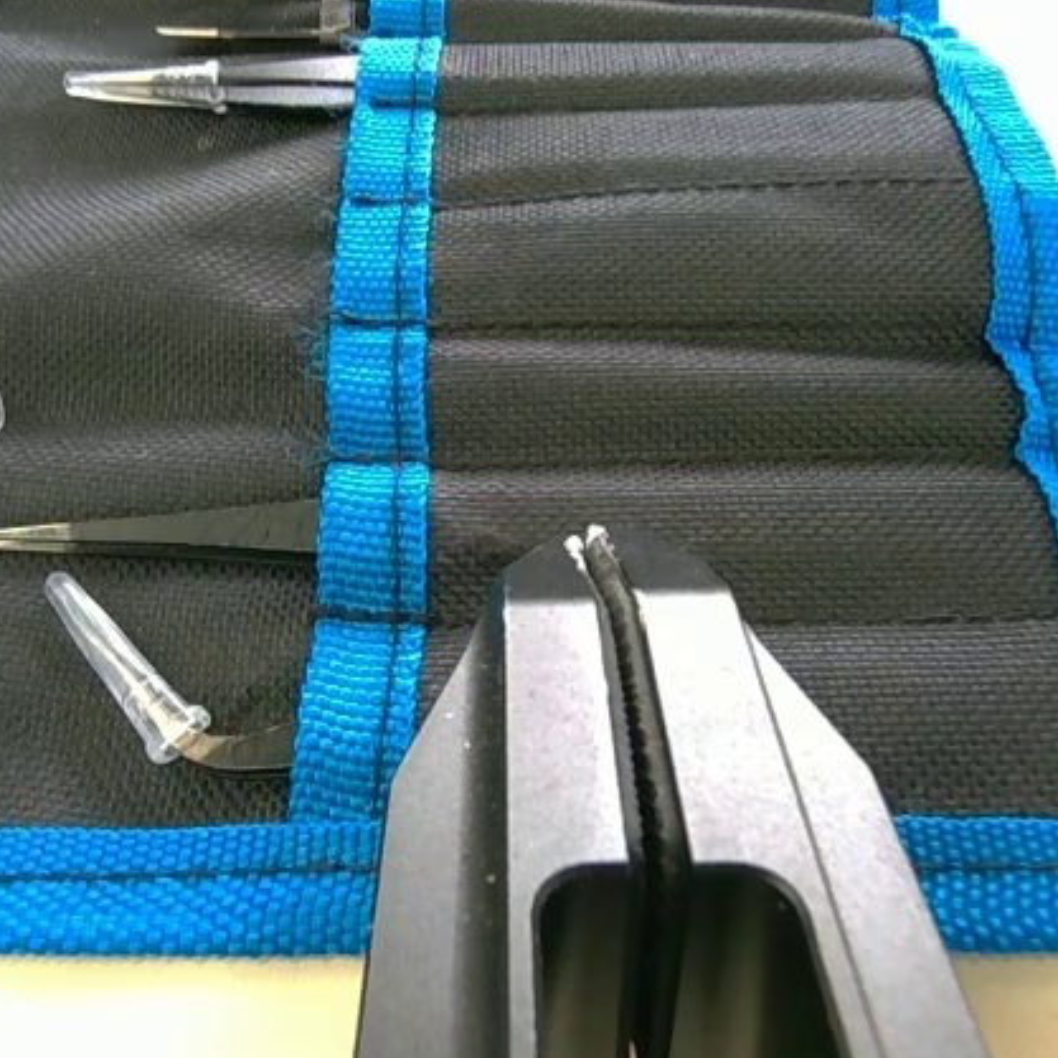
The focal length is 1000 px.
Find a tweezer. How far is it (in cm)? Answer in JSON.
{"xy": [320, 82], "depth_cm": 14.6}
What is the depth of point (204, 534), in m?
0.110
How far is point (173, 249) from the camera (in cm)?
12.7
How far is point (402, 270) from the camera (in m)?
0.123
